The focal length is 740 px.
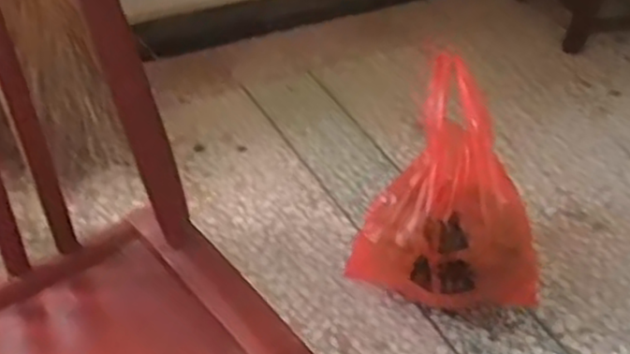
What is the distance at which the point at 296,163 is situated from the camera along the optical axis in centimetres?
129.3

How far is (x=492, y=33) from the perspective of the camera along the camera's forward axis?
1.508 m

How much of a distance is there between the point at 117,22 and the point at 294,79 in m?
0.801

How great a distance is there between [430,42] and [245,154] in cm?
48.7

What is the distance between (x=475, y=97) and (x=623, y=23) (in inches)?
31.55

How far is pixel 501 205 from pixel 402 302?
21.8cm

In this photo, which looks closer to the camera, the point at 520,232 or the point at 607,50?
the point at 520,232

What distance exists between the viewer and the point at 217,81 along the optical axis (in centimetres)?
141.2

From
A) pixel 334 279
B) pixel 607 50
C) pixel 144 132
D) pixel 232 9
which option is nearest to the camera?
pixel 144 132

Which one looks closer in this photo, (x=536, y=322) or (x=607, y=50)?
(x=536, y=322)

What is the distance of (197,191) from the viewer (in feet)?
4.032

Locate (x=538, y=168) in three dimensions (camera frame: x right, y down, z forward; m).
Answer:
(0.402, -0.016, 1.318)

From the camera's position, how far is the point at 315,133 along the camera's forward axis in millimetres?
1352

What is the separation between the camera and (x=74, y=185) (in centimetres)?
121.1

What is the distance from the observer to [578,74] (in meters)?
1.514

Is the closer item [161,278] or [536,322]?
[161,278]

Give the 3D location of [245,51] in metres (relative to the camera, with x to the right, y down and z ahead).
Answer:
(-0.138, -0.250, 1.471)

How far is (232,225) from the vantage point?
3.886ft

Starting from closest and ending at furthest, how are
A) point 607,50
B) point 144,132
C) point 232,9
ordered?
point 144,132, point 607,50, point 232,9

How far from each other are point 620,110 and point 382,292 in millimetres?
687

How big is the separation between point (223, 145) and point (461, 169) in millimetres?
492

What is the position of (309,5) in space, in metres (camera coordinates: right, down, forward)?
(-0.013, -0.415, 1.785)

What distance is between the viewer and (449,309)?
42.59 inches
